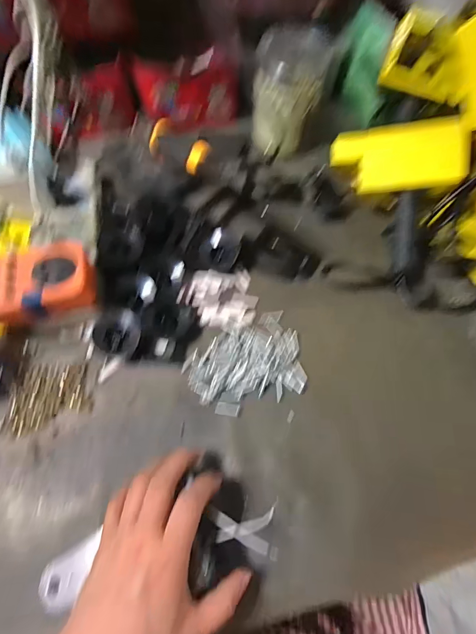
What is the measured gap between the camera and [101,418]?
328mm

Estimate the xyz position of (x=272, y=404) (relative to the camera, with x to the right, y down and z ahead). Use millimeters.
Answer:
(33, 85, 330)

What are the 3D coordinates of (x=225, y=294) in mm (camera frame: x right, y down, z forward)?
(-14, -26, 384)

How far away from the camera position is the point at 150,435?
1.044 feet

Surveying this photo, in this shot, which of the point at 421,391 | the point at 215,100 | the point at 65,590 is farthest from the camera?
the point at 215,100

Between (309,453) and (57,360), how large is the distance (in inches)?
10.46

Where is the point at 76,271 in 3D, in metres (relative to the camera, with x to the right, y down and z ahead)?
(-0.155, -0.044, 0.325)

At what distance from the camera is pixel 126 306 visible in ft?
1.162

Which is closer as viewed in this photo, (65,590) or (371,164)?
(65,590)

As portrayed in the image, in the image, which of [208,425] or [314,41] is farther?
[314,41]

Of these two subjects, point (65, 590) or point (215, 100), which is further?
point (215, 100)

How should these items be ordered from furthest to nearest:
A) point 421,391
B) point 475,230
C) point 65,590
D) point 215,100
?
point 215,100, point 475,230, point 421,391, point 65,590

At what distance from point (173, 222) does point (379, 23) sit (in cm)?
36.1

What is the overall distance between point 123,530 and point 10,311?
21.7cm

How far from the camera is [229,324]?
1.209 ft

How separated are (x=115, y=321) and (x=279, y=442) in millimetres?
200

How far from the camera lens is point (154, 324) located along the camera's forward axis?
1.146 feet

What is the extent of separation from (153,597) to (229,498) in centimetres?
9.1

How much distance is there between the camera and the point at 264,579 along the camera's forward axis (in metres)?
0.269

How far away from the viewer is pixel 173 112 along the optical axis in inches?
18.95

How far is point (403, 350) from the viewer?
35.1cm

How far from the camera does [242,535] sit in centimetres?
25.4

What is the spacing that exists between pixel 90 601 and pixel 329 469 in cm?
20.3
